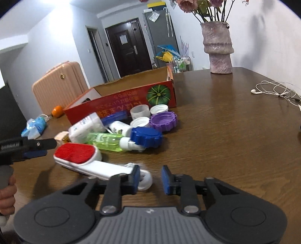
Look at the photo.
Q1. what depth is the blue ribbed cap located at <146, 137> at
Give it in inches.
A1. 8 in from the camera.

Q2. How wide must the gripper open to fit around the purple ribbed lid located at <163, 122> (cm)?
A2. Close to 5 cm.

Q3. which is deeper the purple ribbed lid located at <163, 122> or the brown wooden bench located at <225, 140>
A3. The purple ribbed lid sits farther back.

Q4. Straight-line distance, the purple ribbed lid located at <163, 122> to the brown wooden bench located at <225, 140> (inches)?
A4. I get 5 in.

